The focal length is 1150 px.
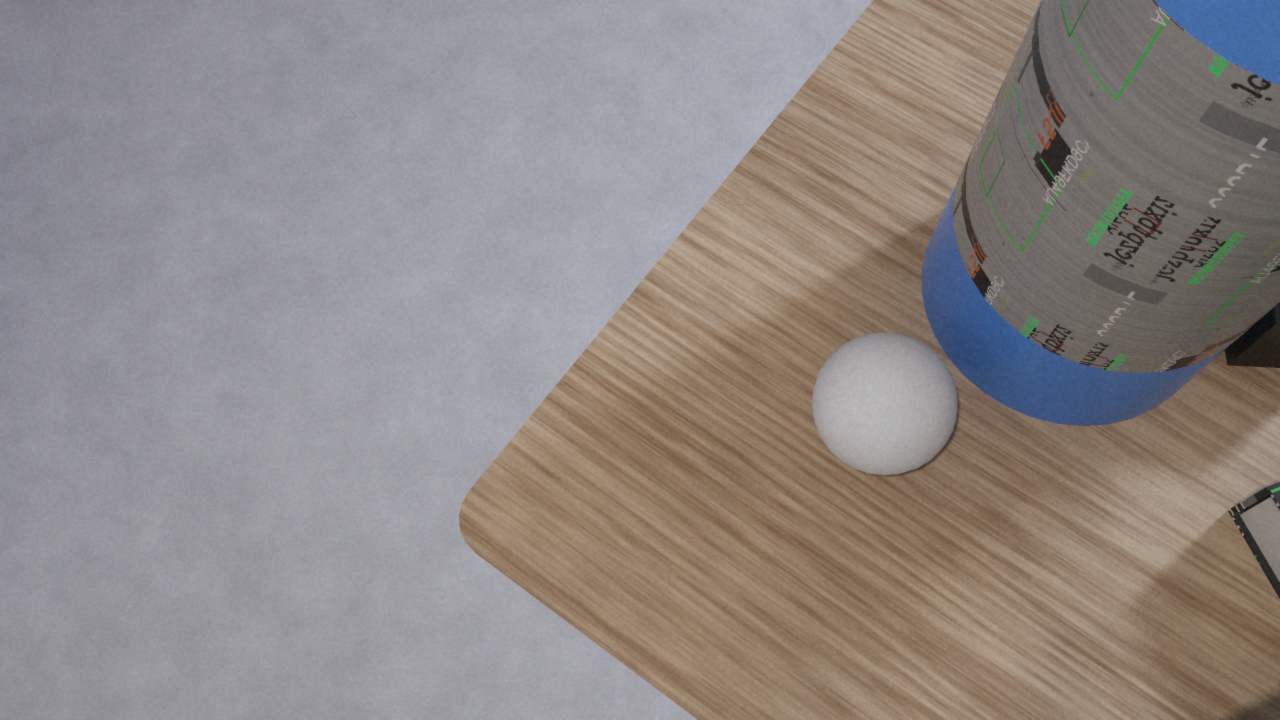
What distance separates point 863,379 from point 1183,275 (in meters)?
0.082

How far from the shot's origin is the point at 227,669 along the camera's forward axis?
1.167 meters

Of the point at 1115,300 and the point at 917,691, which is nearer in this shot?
the point at 1115,300

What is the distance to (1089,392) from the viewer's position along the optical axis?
31.7 centimetres

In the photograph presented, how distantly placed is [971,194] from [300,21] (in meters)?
1.371

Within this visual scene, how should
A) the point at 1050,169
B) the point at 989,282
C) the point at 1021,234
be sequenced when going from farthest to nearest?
1. the point at 989,282
2. the point at 1021,234
3. the point at 1050,169

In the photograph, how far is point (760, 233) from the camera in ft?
1.199

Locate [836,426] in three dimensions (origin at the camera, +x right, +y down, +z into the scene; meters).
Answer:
(0.053, 0.018, 0.309)

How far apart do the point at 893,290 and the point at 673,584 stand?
0.116m

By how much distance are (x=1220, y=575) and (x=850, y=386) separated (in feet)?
0.394

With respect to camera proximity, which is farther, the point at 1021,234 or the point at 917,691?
the point at 917,691

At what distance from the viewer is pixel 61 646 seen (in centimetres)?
117.6

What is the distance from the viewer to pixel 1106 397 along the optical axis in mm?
319

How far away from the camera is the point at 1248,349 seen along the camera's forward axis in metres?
0.336

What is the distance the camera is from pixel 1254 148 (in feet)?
0.701

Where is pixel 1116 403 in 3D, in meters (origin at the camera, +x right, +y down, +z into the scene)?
(0.134, 0.012, 0.323)

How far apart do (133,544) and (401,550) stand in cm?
28.6

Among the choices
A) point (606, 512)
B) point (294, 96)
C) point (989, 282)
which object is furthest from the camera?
point (294, 96)

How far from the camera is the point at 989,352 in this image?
0.326 m

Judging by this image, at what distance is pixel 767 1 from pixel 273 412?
821 millimetres

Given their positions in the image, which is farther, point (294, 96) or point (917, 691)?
point (294, 96)

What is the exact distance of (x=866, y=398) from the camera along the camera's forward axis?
0.992 feet

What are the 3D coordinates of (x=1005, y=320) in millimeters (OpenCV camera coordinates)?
(98, -11, 308)
